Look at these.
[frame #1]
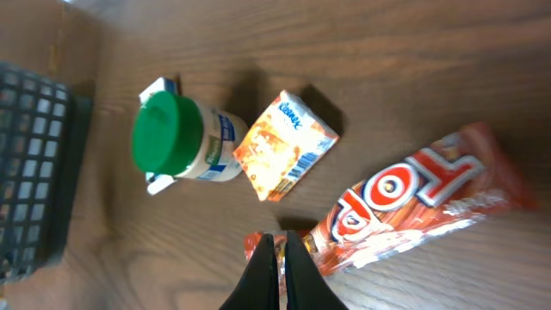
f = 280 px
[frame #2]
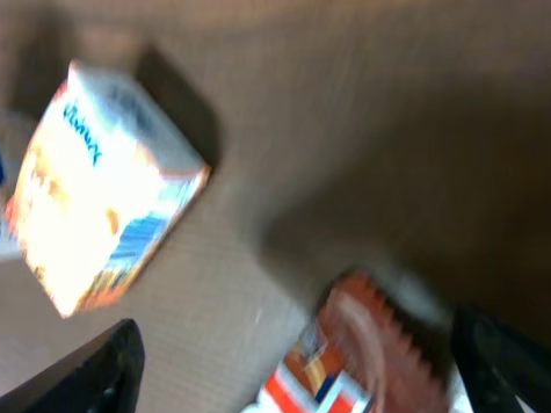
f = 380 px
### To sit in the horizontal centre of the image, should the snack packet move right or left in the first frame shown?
Left.

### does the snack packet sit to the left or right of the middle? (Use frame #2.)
Left.

